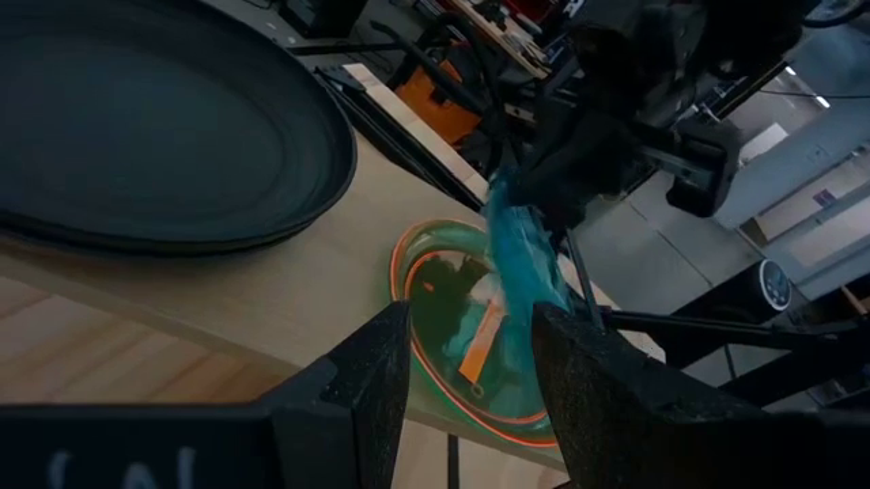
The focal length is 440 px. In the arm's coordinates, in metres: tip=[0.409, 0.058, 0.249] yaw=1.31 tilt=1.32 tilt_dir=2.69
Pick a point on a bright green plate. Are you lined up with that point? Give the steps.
Bright green plate: at (469, 333)
Going straight down, the gripper lands at: (308, 473)
Error right in the image: about 0.076 m
Error up in the image: about 0.102 m
Image right, in the arm's axes = (cos(yaw), sin(yaw)) = (cos(1.31), sin(1.31)) = (0.258, 0.966)
Image up, in the arm's axes = (-sin(yaw), cos(yaw)) = (-0.966, 0.258)
Move = error right * image right + error up * image up = 0.076 * (0.258, 0.966) + 0.102 * (-0.966, 0.258) = (-0.079, 0.100) m
New position = tip + move = (0.409, 0.058) + (-0.079, 0.100) = (0.330, 0.158) m
Distance to move = sqrt((-0.079)^2 + 0.100^2) = 0.127 m
Lined up (within 0.02 m)? 0.127 >= 0.02, so no
